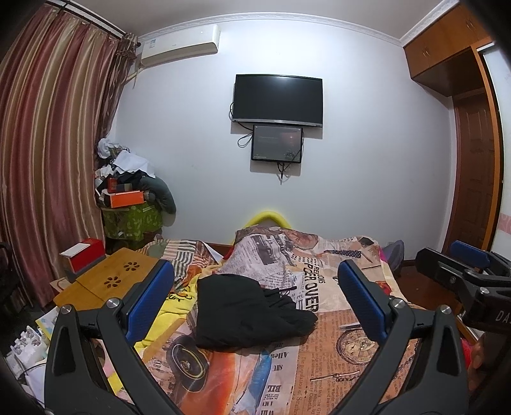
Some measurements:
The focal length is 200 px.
closer to camera: the bedspread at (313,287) or the bed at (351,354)? -> bed
Which sits in front relative to the camera, the black garment or the TV? -> black garment
Give me the width of the smaller screen, please. (Unit: m) Leave out the unit. -> 0.381
Please compare the smaller screen and the low wooden table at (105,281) and say which is nearer to the camera. -> low wooden table
